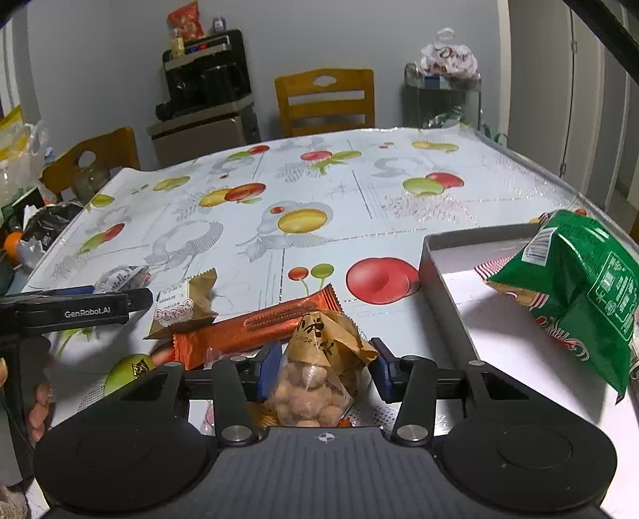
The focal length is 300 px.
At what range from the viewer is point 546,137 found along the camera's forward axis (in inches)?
67.92

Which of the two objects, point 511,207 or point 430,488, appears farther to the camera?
point 511,207

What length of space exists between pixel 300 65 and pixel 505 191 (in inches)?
48.44

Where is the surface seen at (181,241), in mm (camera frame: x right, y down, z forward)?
(-172, -38, 324)

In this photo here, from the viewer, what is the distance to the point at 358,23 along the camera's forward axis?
1000mm

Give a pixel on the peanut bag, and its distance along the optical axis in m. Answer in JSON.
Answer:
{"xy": [319, 383], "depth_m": 0.116}

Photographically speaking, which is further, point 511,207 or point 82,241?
point 82,241

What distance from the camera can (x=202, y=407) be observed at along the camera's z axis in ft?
0.53

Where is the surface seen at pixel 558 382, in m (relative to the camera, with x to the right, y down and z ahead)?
(0.147, 0.069, 0.134)

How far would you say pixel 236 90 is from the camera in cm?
111.8

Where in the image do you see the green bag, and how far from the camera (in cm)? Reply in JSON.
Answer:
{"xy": [579, 287], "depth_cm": 12.2}

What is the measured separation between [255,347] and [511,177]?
405 mm

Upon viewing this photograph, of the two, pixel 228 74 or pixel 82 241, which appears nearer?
pixel 82 241

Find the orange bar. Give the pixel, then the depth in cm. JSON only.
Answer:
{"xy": [255, 329], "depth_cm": 19.2}

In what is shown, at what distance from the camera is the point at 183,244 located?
0.32 m

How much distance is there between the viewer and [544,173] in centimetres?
31.5

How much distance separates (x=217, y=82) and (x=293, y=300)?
1.26 metres

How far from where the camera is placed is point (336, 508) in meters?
0.04

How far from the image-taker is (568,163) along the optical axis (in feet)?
5.26

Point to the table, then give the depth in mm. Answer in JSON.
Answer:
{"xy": [339, 191], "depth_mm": 368}

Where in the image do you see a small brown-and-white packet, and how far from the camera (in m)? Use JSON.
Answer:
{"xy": [185, 305], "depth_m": 0.196}

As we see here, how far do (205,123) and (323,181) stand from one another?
2.920 ft

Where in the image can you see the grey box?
(447, 287)
